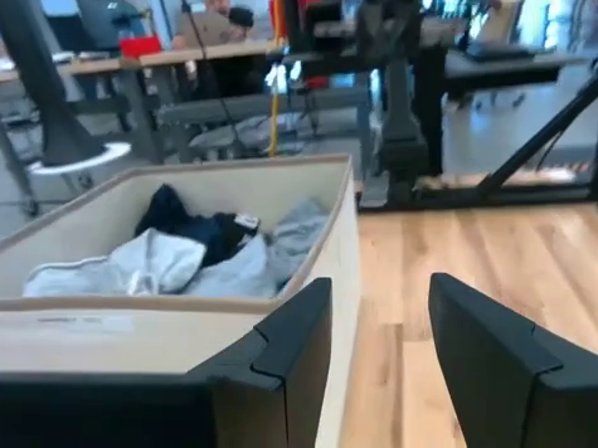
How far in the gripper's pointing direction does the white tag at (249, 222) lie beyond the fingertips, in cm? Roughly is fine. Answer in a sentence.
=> The approach-axis offset between the TCP and the white tag at (249, 222) is 35 centimeters.
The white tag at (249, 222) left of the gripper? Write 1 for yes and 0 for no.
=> 1
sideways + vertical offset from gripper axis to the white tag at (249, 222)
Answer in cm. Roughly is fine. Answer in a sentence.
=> To line the gripper up with the white tag at (249, 222) in its own frame, it should move 12 centimeters left and 10 centimeters down.
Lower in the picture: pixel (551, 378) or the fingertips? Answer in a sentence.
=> Pixel (551, 378) is lower in the picture.
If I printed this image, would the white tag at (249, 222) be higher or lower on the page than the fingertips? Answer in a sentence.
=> The white tag at (249, 222) is higher in the image.
